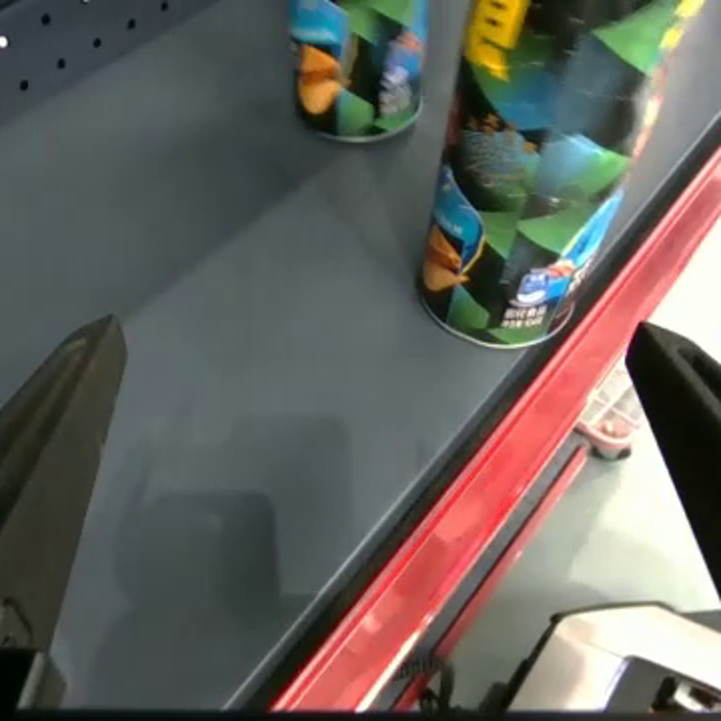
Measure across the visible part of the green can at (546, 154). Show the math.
Physical span ≈ 5.8 cm
Opposite edges: (451, 115), (622, 185)
Span in the image = √((622 − 451)² + (185 − 115)²) = 185 px
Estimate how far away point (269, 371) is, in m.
0.266
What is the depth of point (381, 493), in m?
0.235
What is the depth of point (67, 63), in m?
0.354
